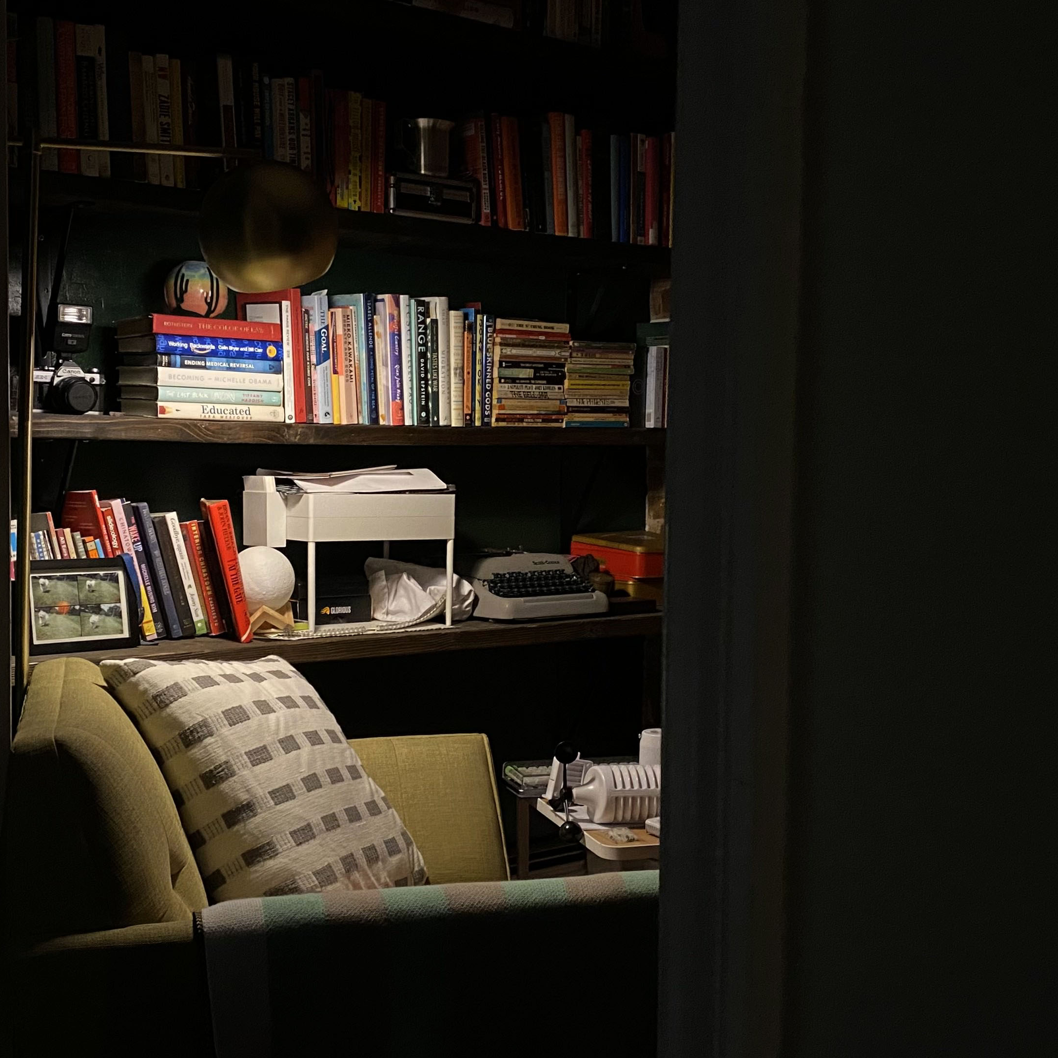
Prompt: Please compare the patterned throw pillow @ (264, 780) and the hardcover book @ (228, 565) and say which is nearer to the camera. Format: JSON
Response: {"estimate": "patterned throw pillow"}

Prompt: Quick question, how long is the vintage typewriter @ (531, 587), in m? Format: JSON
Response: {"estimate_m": 0.32}

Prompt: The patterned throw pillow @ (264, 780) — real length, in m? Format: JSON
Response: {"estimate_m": 0.53}

